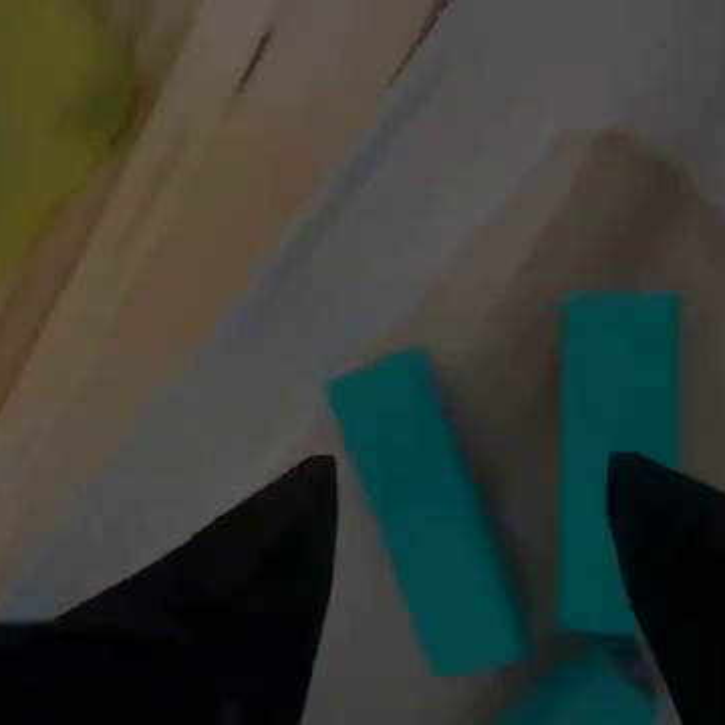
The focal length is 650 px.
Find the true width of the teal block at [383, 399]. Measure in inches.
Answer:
around 1.0 in
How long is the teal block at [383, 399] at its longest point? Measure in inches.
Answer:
around 3.0 in
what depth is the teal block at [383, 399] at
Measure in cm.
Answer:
around 15.2 cm
